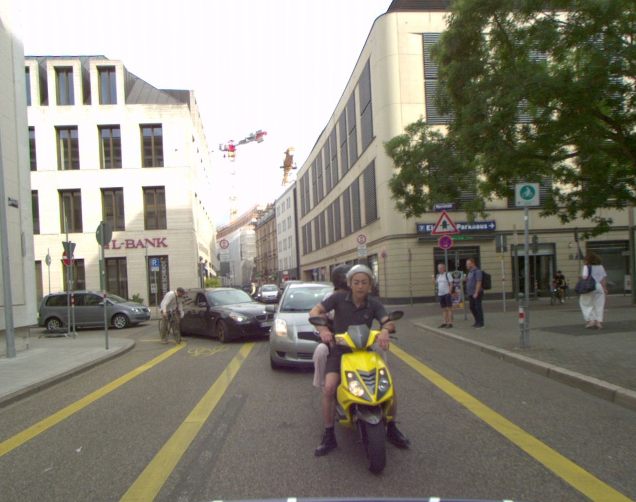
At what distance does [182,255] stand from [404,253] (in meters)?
13.4

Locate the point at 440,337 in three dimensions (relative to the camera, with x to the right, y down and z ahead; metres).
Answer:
(3.21, 2.36, 11.38)

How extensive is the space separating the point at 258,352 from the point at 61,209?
2030cm

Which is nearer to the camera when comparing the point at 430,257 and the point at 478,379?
the point at 478,379

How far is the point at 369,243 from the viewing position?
3155 centimetres

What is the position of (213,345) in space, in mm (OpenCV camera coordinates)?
(-2928, 2612, 11294)

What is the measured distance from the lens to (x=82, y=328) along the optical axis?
52.9 ft

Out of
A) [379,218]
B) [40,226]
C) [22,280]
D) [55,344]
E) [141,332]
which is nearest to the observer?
[22,280]

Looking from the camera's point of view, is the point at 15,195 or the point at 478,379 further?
the point at 15,195

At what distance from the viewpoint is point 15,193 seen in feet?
33.2

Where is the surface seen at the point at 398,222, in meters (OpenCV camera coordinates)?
(4.82, -1.64, 26.46)

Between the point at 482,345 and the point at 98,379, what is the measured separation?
8111 millimetres

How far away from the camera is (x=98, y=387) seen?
7105mm

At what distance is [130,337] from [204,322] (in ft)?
14.3

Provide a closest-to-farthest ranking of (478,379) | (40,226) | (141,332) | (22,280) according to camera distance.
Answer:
1. (478,379)
2. (22,280)
3. (141,332)
4. (40,226)

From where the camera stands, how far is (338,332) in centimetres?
392

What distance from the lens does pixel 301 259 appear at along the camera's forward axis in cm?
6372

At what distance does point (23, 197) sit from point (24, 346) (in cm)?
380

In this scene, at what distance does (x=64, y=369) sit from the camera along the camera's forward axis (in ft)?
27.4

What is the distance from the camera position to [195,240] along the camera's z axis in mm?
24790

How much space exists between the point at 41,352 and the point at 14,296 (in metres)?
1.82

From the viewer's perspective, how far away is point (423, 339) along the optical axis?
37.7 feet

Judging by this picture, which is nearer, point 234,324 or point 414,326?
point 234,324
